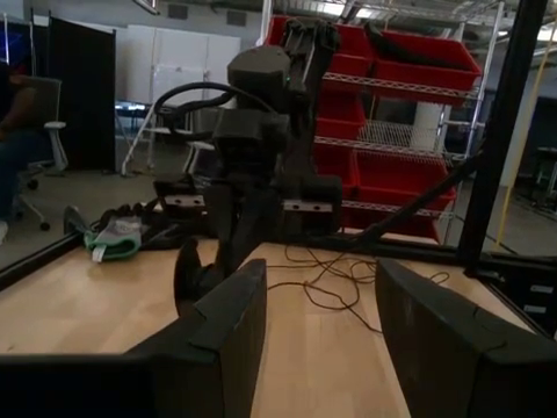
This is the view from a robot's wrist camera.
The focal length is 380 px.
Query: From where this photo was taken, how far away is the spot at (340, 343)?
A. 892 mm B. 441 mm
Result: B.
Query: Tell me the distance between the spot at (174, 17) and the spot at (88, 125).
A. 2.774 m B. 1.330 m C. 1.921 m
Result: C.
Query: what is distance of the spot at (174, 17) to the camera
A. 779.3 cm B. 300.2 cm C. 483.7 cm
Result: C.
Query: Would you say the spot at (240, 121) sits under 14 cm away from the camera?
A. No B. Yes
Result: A.
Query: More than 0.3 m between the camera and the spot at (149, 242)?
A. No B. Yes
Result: B.
